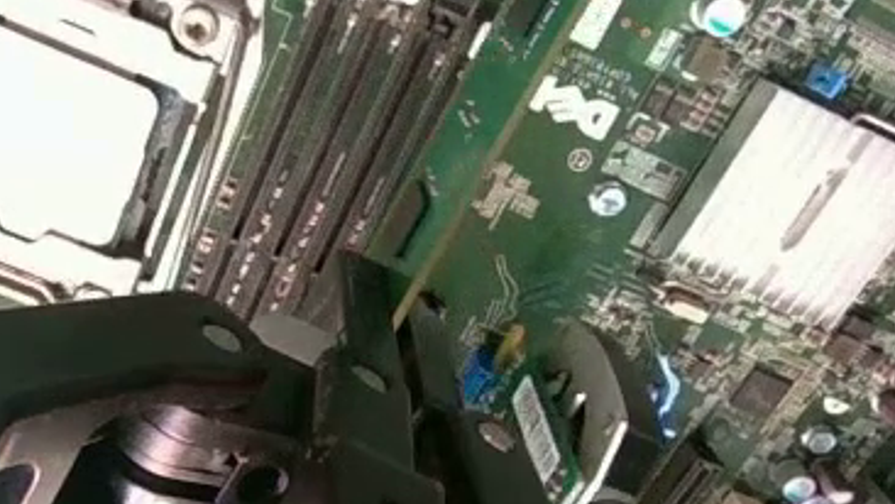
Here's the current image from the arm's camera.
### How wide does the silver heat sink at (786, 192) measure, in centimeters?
4.6 centimeters.

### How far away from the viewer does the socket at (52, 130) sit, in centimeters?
21.0 centimeters.

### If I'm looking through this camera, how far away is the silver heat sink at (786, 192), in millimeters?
206 millimeters.

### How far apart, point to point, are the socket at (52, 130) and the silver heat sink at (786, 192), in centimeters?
15.8 centimeters.

